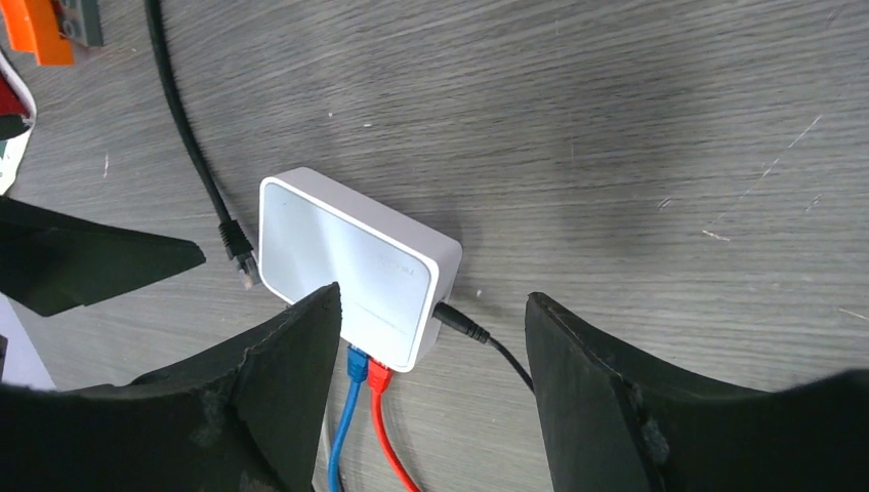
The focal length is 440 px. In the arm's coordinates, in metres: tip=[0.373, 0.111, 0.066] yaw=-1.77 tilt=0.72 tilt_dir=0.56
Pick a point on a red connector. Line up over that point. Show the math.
Red connector: pixel (378, 371)
Going straight down, the gripper lands at: (491, 248)
Offset right in the image ≈ -0.056 m
Offset up in the image ≈ -0.079 m
Image right, in the arm's axes = (cos(yaw), sin(yaw)) = (cos(-1.77), sin(-1.77)) = (-0.198, -0.980)
Image up, in the arm's axes = (-sin(yaw), cos(yaw)) = (0.980, -0.198)
Move = offset right × image right + offset up × image up = -0.056 × (-0.198, -0.980) + (-0.079) × (0.980, -0.198) = (-0.066, 0.071) m
Goal = tip + move = (0.373, 0.111) + (-0.066, 0.071) = (0.307, 0.182) m
Length of the move = √((-0.066)² + 0.071²) = 0.097 m
Already lined up (within 0.02 m)? 0.097 ≥ 0.02, so no
